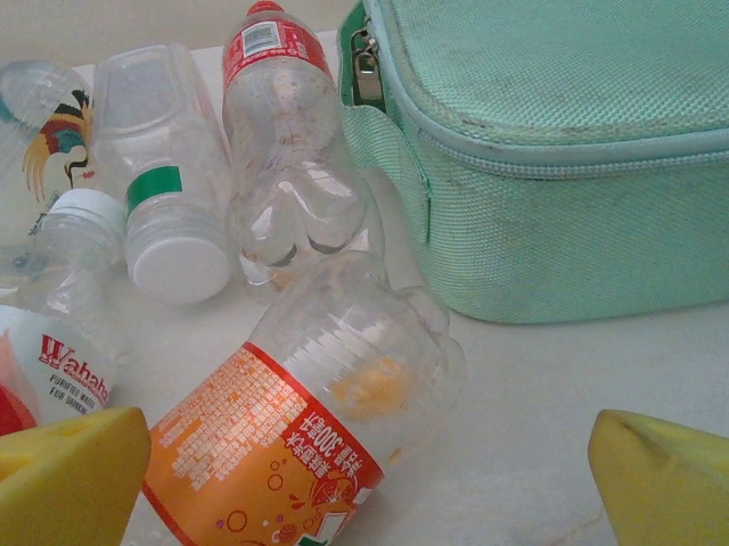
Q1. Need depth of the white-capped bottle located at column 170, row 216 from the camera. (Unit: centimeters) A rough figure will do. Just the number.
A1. 18

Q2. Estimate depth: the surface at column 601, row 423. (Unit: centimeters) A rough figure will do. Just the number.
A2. 9

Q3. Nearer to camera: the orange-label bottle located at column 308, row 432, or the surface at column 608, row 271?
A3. orange-label bottle located at column 308, row 432

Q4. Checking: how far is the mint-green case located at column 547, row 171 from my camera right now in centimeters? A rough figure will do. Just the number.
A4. 12

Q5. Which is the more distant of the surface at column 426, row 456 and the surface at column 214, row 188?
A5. surface at column 214, row 188

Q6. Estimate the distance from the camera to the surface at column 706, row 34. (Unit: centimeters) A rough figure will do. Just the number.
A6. 13

